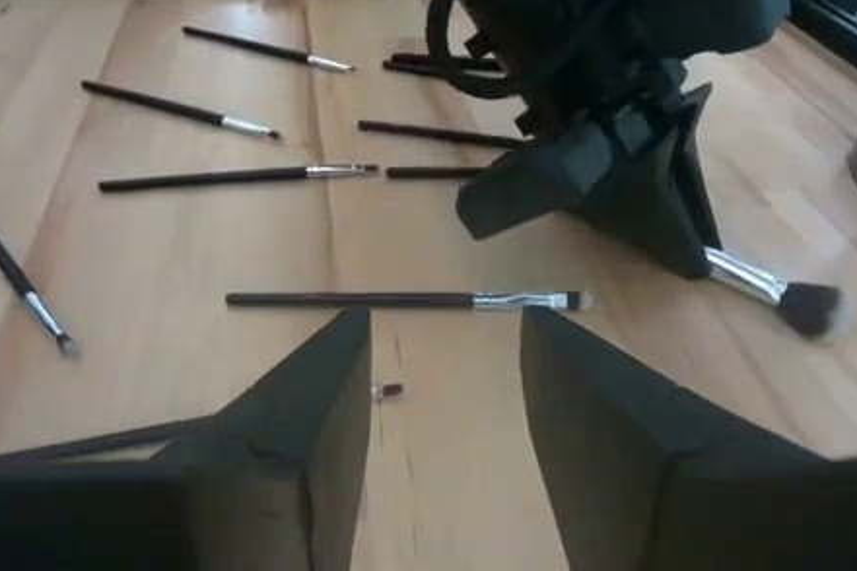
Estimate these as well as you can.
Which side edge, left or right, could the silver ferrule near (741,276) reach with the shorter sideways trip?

right

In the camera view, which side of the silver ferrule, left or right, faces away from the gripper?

right

